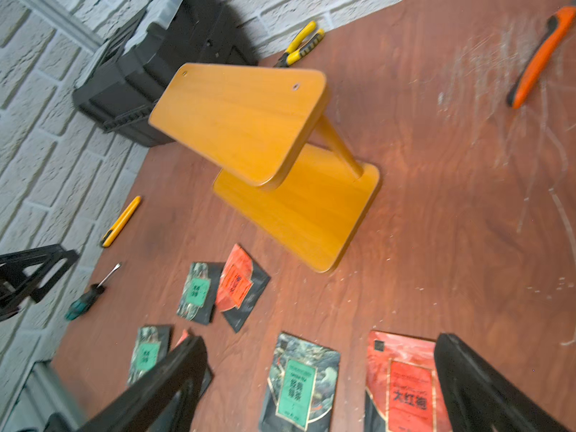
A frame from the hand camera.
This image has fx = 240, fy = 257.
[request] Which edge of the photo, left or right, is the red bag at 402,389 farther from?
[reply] left
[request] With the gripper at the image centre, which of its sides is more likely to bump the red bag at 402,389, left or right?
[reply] right
